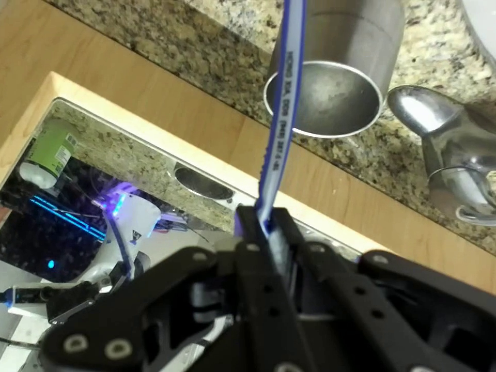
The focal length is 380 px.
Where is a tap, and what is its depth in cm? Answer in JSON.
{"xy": [461, 144], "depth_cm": 33.7}
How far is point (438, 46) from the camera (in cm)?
31.3
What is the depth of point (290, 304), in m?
0.09
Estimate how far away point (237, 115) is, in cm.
34.2
